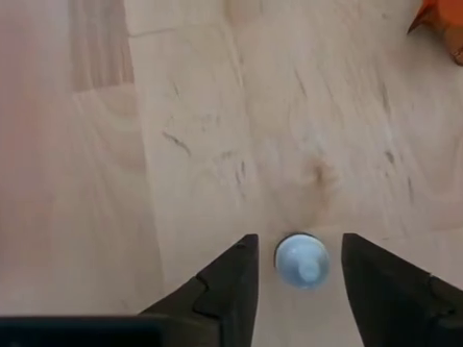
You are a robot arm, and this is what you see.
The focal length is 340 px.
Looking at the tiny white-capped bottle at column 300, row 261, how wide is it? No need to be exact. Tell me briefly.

Looks like 16 millimetres.

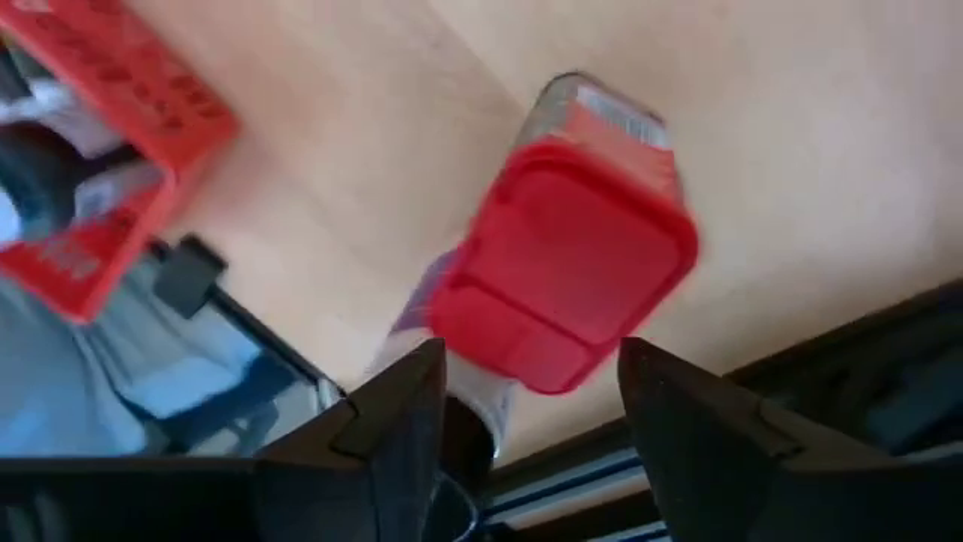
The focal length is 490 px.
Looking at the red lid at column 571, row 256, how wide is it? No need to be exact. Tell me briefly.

Looks like 46 millimetres.

